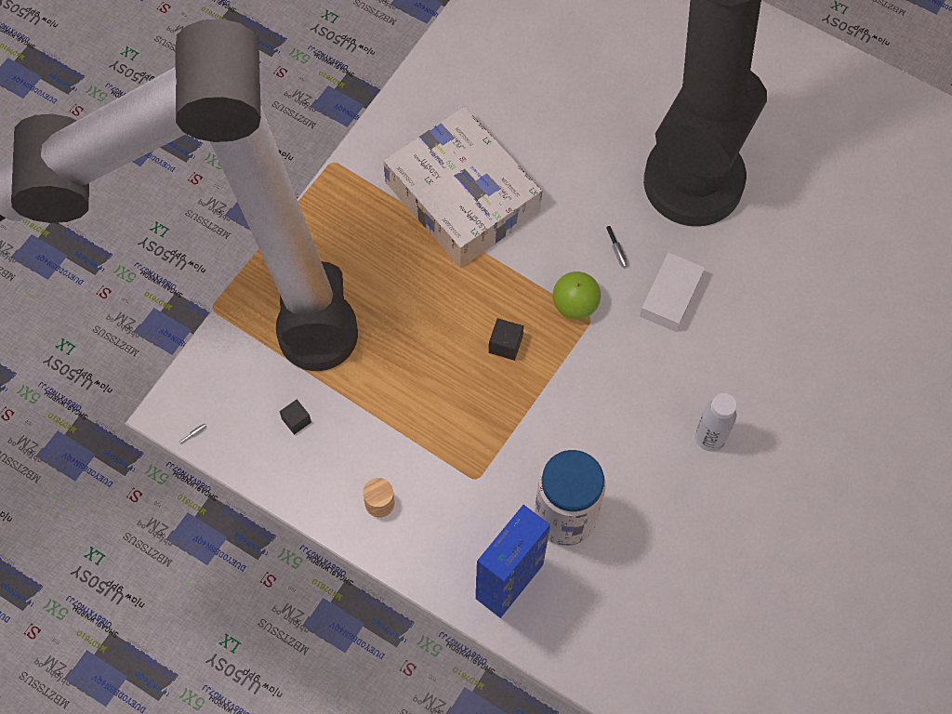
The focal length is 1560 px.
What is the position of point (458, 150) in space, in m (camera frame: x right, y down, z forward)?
(-0.024, -0.286, 2.154)

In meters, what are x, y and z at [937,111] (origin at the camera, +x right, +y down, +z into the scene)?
(0.669, -0.356, 2.261)

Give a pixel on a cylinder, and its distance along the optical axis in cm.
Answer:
(378, 497), 197.4 cm

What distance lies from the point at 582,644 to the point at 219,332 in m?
0.641

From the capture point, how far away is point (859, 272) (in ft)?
7.073

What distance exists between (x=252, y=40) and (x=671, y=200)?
2.622 feet

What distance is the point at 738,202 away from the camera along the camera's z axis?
218.3cm

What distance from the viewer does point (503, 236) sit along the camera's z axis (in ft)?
7.105

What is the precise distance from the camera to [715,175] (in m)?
2.049

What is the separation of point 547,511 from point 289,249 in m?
0.446

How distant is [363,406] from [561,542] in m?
0.321

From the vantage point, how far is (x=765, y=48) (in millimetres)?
2300

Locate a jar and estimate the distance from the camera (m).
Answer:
[570, 495], 1.866 m

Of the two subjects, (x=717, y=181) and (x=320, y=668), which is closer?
(x=717, y=181)

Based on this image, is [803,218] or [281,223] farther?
[803,218]

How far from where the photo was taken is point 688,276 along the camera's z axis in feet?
6.953

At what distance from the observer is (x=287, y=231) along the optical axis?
177.6 cm

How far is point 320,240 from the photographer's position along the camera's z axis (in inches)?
85.30

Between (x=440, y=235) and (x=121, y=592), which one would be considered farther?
(x=121, y=592)
